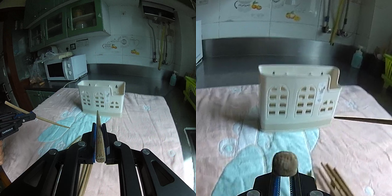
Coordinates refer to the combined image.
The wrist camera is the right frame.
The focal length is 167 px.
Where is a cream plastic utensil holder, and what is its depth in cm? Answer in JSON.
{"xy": [298, 99], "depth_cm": 35.8}
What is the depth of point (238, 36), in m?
0.948
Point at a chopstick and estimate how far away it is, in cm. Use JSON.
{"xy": [285, 164], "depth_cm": 9.1}
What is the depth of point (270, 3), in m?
0.864
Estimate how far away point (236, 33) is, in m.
0.933
